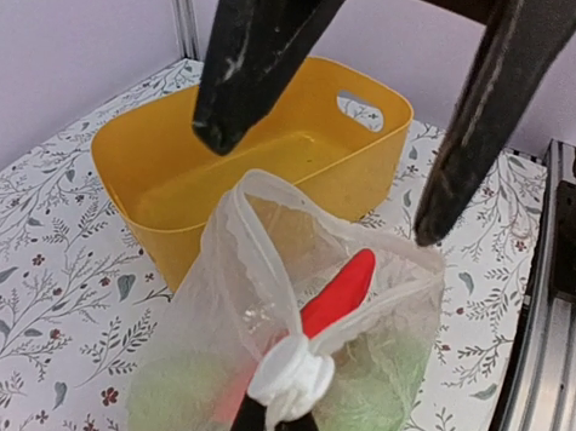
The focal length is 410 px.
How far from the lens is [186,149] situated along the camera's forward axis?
48.3 cm

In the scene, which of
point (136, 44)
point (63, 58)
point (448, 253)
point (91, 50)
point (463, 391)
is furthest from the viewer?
point (136, 44)

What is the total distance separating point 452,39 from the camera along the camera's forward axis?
55.7 cm

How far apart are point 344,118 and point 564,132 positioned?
37.4cm

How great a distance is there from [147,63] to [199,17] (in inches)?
5.85

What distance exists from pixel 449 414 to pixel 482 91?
319mm

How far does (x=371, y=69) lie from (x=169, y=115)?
1.228 feet

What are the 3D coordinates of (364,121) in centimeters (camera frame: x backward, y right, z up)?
(-60.3, 11.5, 14.0)

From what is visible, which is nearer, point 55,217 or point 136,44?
point 55,217

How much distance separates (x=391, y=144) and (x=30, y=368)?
16.10 inches

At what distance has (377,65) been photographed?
65.0 cm

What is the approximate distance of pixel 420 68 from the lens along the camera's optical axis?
61.6 cm

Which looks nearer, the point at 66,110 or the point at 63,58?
the point at 63,58

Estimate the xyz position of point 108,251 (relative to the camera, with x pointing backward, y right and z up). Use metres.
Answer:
(-0.430, -0.199, -0.042)

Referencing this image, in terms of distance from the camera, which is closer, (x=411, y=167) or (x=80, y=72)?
(x=411, y=167)

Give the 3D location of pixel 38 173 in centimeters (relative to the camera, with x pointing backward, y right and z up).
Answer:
(-53.2, -36.9, 5.6)

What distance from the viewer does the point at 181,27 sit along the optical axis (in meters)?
0.78

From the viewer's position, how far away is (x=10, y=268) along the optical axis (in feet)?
1.34

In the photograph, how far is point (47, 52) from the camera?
21.75 inches

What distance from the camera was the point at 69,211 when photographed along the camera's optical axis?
476 millimetres

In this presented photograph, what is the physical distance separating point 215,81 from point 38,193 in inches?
21.63

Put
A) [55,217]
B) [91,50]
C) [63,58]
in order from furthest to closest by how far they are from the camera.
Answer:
[91,50] → [63,58] → [55,217]

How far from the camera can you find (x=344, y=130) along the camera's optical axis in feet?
1.72
